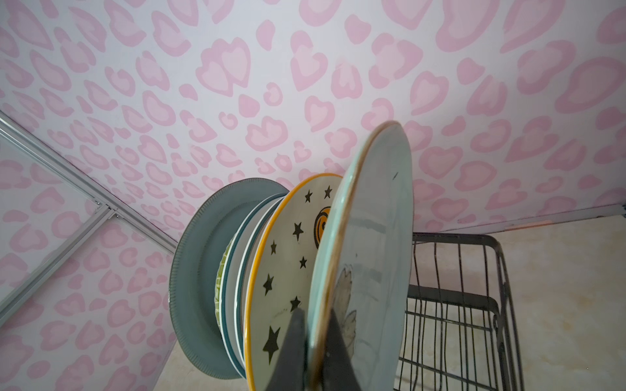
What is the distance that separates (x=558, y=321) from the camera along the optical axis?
34.4 cm

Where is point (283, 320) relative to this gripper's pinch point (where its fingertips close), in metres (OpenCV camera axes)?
(-0.021, 0.043, 0.082)

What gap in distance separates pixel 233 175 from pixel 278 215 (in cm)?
43.2

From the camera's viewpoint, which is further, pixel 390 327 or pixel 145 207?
pixel 145 207

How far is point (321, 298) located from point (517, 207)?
0.580 meters

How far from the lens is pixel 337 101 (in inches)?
15.36

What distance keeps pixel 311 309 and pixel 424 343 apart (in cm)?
44.8

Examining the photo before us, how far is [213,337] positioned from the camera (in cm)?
22.9

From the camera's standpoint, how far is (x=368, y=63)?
34.2 centimetres

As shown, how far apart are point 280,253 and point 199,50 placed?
0.384 meters

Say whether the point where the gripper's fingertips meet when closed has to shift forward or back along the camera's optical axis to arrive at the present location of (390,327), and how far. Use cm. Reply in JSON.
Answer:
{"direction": "forward", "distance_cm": 8.0}

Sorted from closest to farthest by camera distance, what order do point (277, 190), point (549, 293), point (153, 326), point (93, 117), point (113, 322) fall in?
point (277, 190)
point (549, 293)
point (93, 117)
point (113, 322)
point (153, 326)

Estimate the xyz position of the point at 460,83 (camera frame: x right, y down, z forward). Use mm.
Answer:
(228, -161, 335)

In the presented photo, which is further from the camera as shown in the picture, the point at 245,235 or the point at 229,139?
the point at 229,139

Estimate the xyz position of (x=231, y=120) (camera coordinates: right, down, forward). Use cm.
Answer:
(-16.7, -14.7, 45.7)

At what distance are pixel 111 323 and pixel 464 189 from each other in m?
1.004

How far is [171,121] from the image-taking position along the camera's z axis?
48.4cm

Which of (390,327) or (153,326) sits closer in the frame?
(390,327)

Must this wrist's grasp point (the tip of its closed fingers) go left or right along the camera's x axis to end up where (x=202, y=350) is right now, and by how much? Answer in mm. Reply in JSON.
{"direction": "left", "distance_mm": 105}

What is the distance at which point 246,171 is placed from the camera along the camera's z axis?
53.8 centimetres

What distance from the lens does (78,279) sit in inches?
24.07

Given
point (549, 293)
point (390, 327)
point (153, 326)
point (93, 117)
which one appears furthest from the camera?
point (153, 326)

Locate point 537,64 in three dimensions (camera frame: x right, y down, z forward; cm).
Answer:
(31.2, -17.1, 30.3)

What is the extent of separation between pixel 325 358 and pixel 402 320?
0.159 m

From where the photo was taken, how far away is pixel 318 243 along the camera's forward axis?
225mm

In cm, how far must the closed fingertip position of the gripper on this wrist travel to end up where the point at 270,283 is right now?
7.9

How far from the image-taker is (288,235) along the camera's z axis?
187mm
